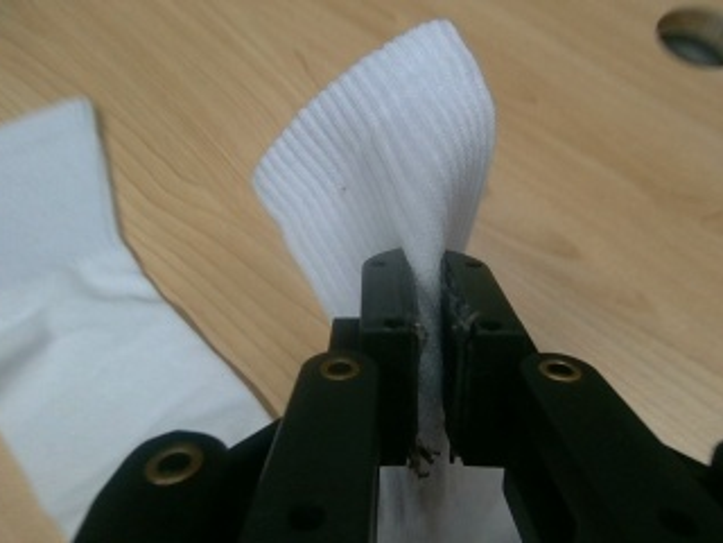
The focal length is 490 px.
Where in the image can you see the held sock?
[392,159]

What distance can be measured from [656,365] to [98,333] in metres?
0.23

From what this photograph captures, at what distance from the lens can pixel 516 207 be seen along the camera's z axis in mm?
231

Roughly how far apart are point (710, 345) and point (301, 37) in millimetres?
259

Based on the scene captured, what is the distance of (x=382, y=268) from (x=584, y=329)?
144 millimetres

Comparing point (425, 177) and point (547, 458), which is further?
point (425, 177)

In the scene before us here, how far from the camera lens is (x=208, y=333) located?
0.21 meters

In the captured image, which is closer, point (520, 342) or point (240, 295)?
point (520, 342)

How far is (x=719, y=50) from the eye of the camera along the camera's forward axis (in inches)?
10.88

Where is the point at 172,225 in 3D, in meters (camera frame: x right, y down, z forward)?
(-0.090, -0.022, 0.235)

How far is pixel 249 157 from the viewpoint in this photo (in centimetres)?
25.0

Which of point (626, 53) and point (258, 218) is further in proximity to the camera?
point (626, 53)

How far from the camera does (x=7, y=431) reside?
7.67 inches

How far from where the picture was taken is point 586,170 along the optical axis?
0.779 feet

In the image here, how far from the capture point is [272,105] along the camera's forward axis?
0.26m

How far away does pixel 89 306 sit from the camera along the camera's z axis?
21.4 cm

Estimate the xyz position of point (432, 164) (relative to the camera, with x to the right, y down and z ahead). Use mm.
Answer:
(15, -22, 101)

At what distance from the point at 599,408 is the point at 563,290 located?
0.16 metres
